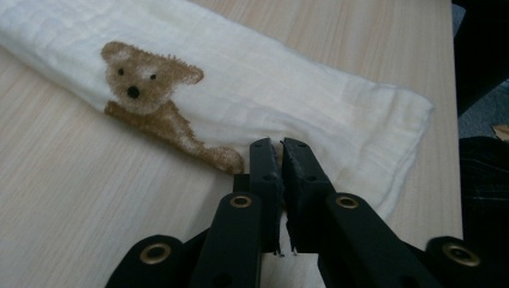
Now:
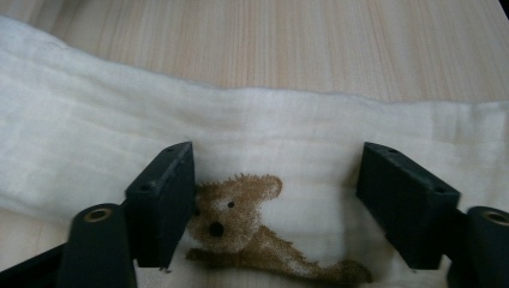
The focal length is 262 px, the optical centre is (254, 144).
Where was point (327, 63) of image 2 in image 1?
[289, 32]
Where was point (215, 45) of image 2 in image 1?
out of view
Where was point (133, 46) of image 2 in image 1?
out of view
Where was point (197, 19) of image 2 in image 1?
out of view
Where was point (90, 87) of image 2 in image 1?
out of view
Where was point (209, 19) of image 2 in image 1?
out of view
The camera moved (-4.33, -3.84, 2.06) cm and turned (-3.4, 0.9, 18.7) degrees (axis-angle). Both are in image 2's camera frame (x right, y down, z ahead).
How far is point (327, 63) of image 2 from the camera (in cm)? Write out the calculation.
Same point in image 1: (289, 32)
Lens distortion: small
Without the rotation = (289, 32) rotated by (3.4, -0.9, -18.7) degrees = (245, 9)
Disparity in x = 245 - 327 = -82 px
Pixels from centre = 245 - 254 = -9 px
Depth = (focal length * move right - pixels from centre * move ahead) / disparity = (262 * (-4.33) - (-9) * 2.06) / (-82) = (-1134.46 - (-18.54)) / (-82) = -1115.92 / (-82) = 13.6 cm
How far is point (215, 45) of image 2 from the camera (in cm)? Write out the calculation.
Same point in image 1: out of view, so can't triangulate
Estimated depth ≈ 13.9 cm
